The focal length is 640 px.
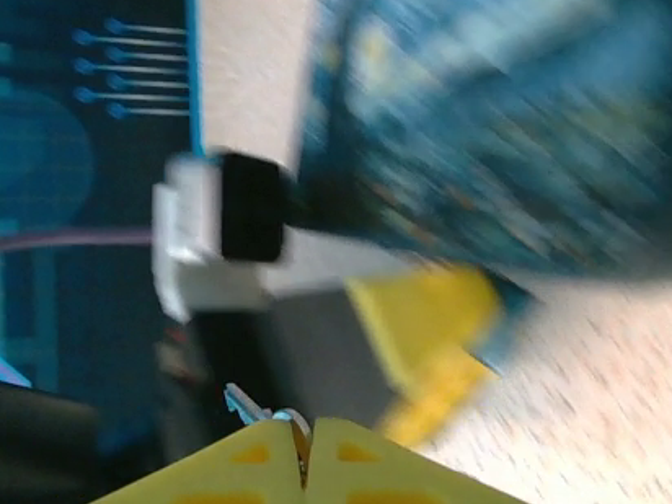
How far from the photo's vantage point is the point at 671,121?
124 mm

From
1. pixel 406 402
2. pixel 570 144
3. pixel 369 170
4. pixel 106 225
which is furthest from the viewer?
pixel 106 225

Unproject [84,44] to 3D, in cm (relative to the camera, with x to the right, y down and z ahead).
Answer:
(-31.7, -26.0, 77.0)

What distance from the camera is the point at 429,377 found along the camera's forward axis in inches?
6.92

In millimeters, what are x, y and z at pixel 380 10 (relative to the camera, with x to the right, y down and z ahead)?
(15, -79, 207)

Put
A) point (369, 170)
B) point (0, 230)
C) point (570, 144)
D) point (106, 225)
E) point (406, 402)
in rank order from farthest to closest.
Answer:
point (106, 225)
point (0, 230)
point (369, 170)
point (406, 402)
point (570, 144)

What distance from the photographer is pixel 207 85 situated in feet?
2.35

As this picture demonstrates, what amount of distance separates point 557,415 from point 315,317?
0.12 meters

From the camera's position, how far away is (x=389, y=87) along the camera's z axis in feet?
0.66

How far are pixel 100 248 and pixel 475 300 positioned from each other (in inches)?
26.50

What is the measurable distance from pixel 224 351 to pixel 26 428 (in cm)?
7.7

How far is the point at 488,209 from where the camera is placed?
0.521ft

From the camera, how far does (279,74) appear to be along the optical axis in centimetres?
51.2

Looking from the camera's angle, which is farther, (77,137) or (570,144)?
(77,137)

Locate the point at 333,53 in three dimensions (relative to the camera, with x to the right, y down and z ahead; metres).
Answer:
(-0.001, -0.073, 0.232)

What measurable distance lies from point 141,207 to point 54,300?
0.15m

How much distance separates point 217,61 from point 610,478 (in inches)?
22.60

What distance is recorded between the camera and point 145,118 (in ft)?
2.63

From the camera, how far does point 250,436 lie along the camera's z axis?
3.33 inches

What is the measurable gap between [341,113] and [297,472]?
6.52 inches

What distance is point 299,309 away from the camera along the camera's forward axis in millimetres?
197

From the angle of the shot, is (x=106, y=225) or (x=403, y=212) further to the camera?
(x=106, y=225)

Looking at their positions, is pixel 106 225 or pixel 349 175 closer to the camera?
pixel 349 175
